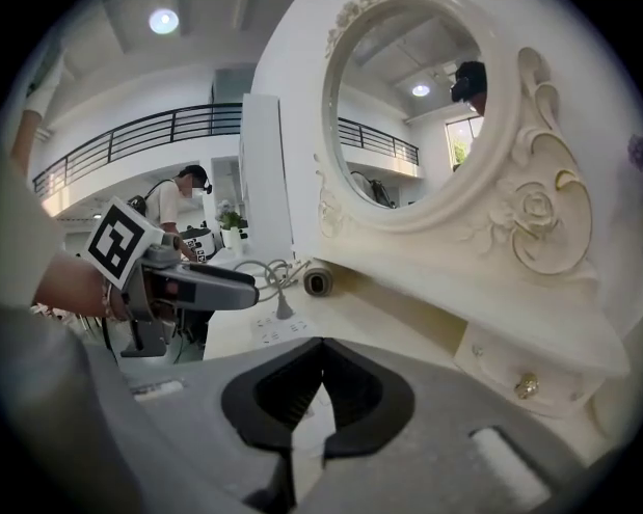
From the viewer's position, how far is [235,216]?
1.02 m

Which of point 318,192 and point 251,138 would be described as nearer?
point 318,192

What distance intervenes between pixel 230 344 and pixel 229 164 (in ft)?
12.51

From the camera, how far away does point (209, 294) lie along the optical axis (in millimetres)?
139

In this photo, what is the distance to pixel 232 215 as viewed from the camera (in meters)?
1.00

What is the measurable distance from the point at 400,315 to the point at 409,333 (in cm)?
5.1

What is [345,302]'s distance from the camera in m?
0.33

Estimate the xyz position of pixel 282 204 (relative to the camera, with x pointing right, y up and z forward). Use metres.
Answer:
(-0.269, 0.360, 1.017)

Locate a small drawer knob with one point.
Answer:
[527,385]

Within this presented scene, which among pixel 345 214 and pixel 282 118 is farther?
pixel 282 118

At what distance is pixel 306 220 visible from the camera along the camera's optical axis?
0.77 metres

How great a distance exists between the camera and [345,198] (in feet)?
1.40

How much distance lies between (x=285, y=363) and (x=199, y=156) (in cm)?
366.3

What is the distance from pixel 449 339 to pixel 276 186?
1.12 m

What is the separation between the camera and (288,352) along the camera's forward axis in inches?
3.26

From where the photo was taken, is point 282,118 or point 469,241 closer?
point 469,241

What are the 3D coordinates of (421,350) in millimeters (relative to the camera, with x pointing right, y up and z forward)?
(137, -129, 174)

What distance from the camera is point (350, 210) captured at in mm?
416
